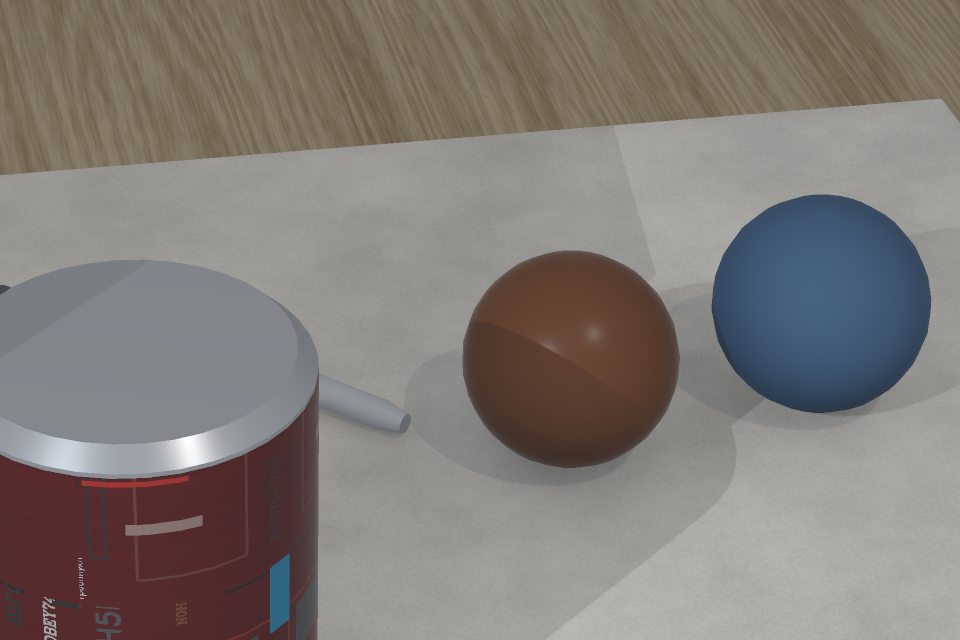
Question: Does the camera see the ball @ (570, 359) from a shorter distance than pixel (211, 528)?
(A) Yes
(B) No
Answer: (B)

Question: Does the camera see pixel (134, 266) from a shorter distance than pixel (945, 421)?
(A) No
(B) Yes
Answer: (B)

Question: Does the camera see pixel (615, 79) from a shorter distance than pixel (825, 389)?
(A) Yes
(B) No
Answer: (B)

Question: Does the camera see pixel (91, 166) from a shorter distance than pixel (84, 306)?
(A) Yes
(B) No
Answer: (B)

